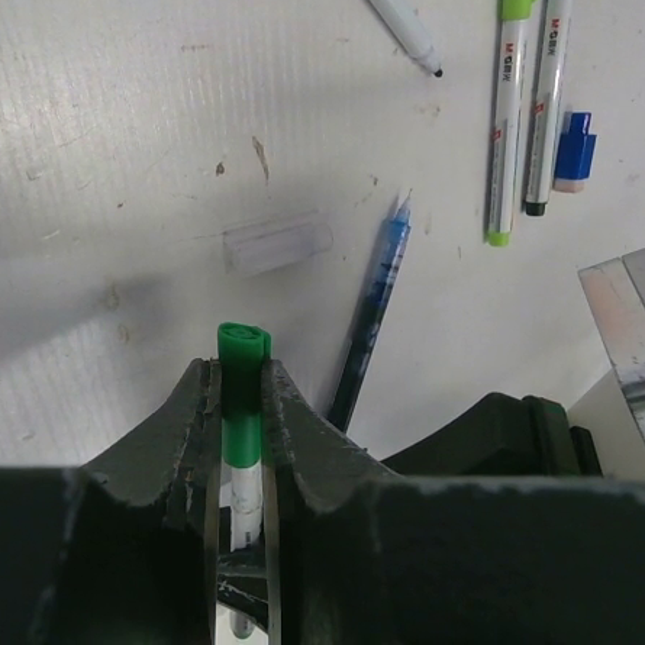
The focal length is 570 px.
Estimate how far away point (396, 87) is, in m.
0.215
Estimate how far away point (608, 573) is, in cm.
3.0
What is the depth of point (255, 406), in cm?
14.2
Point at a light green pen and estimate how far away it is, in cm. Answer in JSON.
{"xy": [513, 21], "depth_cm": 23.3}
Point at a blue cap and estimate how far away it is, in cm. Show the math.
Location: (576, 145)
Opposite edges: (571, 179), (582, 111)
Span in the image = √((582 − 571)² + (179 − 111)²) = 69 px
Physical span ≈ 3.3 cm
Distance from the camera = focal length × physical span / span in the image = 570 × 3.3 / 69 = 27.3 cm
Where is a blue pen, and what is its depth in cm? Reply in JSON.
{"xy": [373, 305], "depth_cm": 23.5}
